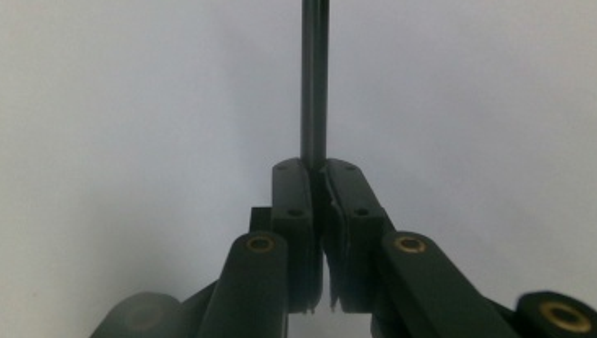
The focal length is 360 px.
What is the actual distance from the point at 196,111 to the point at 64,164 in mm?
66

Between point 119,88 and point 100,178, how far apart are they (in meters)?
0.049

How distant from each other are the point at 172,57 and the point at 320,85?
126 millimetres

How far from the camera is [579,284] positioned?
0.481 feet

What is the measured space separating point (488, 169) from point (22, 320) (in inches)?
8.21

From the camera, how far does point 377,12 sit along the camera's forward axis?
0.645 ft

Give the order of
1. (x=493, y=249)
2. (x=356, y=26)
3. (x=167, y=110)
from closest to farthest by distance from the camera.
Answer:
(x=493, y=249) → (x=167, y=110) → (x=356, y=26)

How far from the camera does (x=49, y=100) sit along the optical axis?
0.173 m

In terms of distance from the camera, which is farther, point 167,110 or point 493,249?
point 167,110

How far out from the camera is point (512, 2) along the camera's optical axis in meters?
0.201

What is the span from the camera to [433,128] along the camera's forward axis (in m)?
0.171

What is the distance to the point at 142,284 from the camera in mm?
143

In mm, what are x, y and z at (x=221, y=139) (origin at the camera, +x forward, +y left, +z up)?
(167, 37, 14)

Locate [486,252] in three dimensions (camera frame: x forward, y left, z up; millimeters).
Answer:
(151, -78, -35)

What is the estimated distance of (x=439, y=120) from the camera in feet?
0.568

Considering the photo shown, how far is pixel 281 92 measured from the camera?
17.7 centimetres
